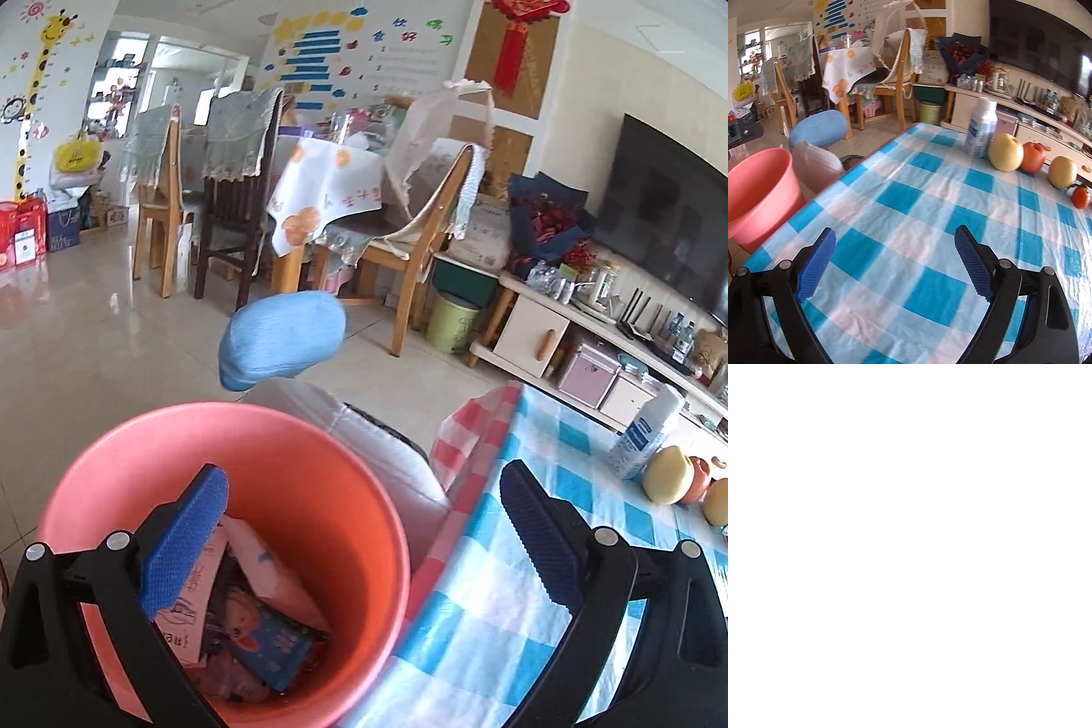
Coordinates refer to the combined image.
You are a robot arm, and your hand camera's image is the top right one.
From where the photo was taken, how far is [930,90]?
1.335 metres

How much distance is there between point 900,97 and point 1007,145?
1117 millimetres

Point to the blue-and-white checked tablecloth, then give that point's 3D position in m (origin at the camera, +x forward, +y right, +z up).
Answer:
(925, 210), at (0.249, 0.023, -0.042)

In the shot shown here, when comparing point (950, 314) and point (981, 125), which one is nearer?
point (950, 314)

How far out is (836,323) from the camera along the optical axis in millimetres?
119

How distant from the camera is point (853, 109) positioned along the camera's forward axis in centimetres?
148.6

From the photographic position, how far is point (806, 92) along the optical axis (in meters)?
1.203

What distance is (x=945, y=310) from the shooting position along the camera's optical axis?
142 millimetres

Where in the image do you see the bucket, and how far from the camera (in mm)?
[757, 196], 288 mm

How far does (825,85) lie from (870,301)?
4.194 feet

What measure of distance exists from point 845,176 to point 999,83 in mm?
1358

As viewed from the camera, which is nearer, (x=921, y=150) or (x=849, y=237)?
(x=849, y=237)

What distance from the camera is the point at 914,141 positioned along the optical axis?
16.20 inches

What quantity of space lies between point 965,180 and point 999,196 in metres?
0.071

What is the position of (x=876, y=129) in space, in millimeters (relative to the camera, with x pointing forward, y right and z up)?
(1555, -309, 502)

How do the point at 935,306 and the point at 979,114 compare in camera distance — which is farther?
the point at 979,114

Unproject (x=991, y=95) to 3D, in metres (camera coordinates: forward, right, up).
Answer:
(1.108, 0.650, 0.666)

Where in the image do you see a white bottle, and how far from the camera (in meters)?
[981, 129], 0.322 meters

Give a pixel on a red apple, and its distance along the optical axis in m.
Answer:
(1033, 158), 0.309 m

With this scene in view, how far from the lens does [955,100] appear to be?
124.4cm

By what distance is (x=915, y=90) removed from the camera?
1405 mm
